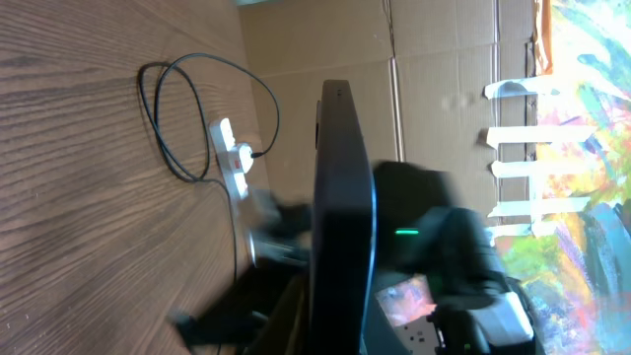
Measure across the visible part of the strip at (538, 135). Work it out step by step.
Real span ≈ 33.1 cm
Edges: (486, 138), (590, 134)
Span in pixels = sqrt((590 - 486)^2 + (138 - 134)^2) = 104 px
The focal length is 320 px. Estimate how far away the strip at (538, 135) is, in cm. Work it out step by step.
Distance = focal length * real span / span in pixels = 320 * 33.1 / 104 = 101.8 cm
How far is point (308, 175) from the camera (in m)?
1.062
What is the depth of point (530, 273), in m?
1.131
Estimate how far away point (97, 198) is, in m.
0.305
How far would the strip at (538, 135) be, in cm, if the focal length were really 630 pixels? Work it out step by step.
Distance = focal length * real span / span in pixels = 630 * 33.1 / 104 = 200.5 cm
